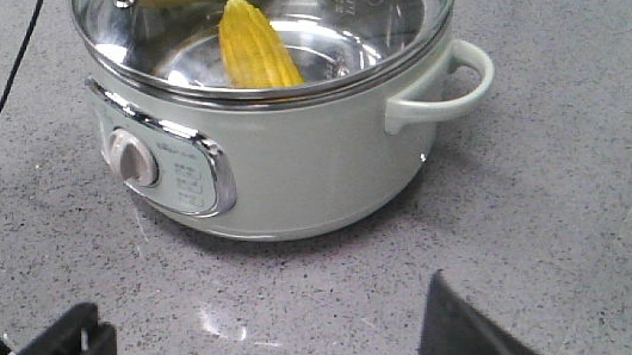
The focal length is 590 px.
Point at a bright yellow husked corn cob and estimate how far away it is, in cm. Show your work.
Pixel: (258, 60)
Opposite edges: (224, 63), (276, 35)
Size in pixels = √((276 - 224)² + (63 - 35)²) = 59 px
Real size ≈ 4.4 cm
Depth = focal length · real size / size in pixels = 590 · 4.4 / 59 = 44.0 cm
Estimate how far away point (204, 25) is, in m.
0.47
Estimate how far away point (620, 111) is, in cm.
48.3
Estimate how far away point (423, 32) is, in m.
0.34
